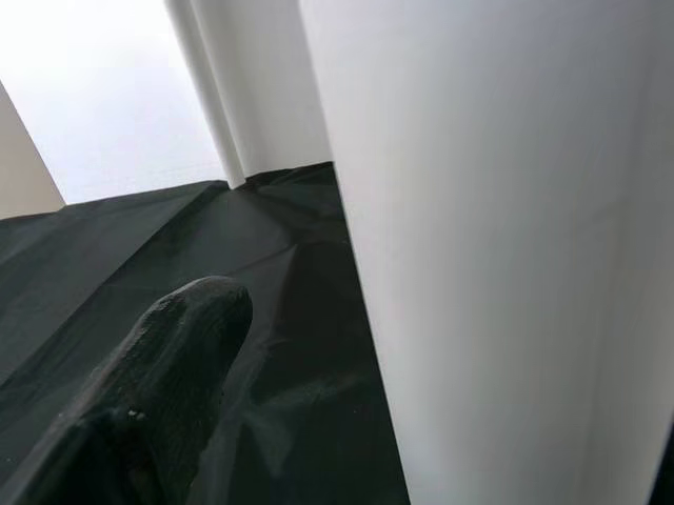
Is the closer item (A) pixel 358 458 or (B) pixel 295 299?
(A) pixel 358 458

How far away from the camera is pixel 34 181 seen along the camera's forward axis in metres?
0.553

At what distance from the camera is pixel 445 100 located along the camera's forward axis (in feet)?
0.143

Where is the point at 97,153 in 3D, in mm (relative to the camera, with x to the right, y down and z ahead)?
(-322, -128, 572)

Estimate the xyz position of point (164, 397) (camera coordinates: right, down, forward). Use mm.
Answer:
(-25, 21, 61)

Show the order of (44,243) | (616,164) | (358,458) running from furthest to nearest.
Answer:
1. (44,243)
2. (358,458)
3. (616,164)

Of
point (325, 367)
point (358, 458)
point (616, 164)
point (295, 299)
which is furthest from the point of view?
point (295, 299)

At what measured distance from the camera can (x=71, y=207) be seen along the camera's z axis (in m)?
0.594

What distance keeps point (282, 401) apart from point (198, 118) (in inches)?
16.66

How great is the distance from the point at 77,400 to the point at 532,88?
0.069 m

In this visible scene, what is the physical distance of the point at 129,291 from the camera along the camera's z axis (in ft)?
1.134

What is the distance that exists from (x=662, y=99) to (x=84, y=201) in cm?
67.7

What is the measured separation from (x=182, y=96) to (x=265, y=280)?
31.2cm

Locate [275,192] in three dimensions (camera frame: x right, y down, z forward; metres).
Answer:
(-0.077, -0.071, 0.538)

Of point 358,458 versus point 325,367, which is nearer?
point 358,458

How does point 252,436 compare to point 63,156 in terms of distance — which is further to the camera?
point 63,156

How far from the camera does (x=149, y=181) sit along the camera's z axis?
0.586 meters

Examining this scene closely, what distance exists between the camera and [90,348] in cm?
27.7

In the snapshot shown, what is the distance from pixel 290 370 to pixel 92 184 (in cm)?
51.0

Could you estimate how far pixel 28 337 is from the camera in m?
0.300

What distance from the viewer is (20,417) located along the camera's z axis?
225 millimetres

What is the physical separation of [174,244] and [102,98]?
0.823 ft

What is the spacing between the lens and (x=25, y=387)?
0.815 ft
